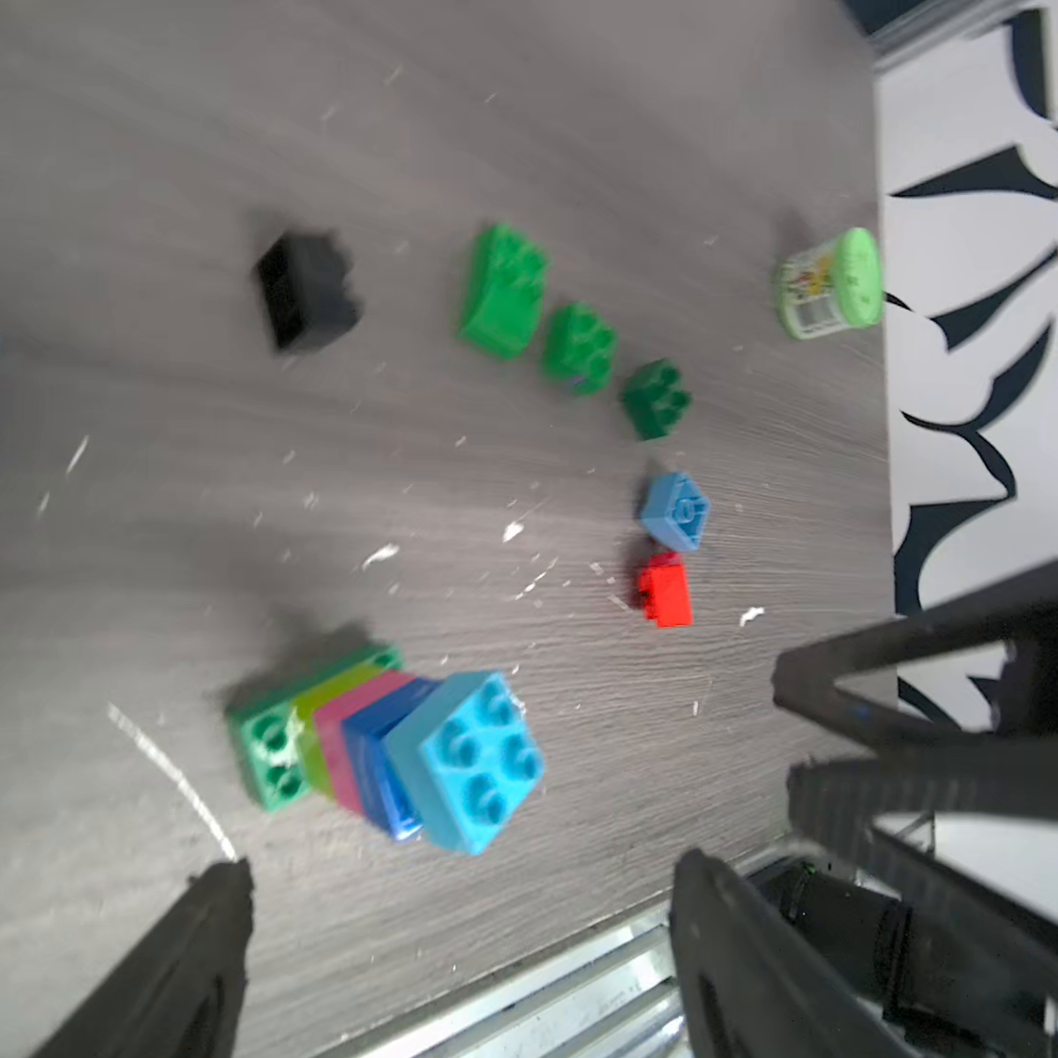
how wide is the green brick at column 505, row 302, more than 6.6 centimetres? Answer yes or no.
No.
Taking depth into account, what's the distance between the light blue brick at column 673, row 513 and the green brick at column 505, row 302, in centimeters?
Roughly 15.1 centimetres.
